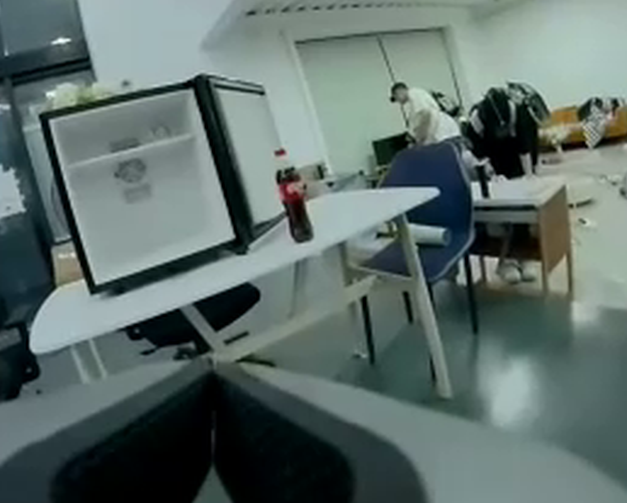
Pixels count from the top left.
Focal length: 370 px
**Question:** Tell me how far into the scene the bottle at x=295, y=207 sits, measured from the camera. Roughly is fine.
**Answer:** approximately 3 feet

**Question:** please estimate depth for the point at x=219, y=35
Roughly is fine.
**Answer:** approximately 11 feet

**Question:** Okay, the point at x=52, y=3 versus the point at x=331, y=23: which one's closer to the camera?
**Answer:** the point at x=52, y=3

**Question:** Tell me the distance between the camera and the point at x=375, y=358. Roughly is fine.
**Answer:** approximately 6 feet

